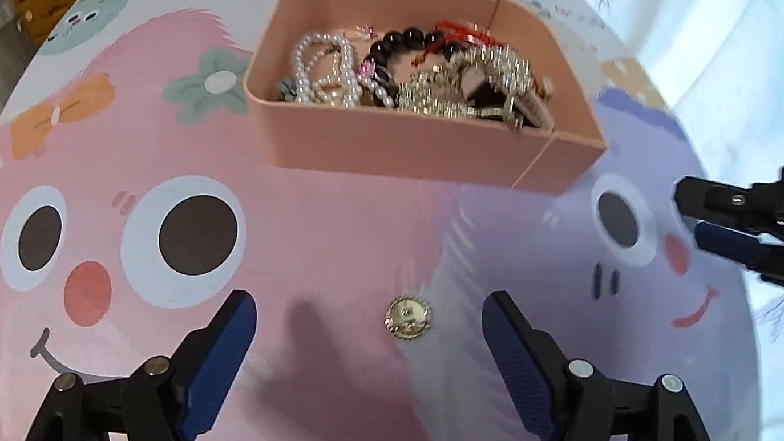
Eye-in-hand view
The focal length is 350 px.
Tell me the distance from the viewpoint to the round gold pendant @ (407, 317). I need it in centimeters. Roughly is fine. Estimated at 15cm.
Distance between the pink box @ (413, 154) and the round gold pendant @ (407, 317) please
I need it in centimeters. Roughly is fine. Estimated: 7cm.
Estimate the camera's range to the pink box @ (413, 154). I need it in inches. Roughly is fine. It's about 6in away.
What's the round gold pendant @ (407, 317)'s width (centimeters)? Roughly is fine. Something like 2cm.
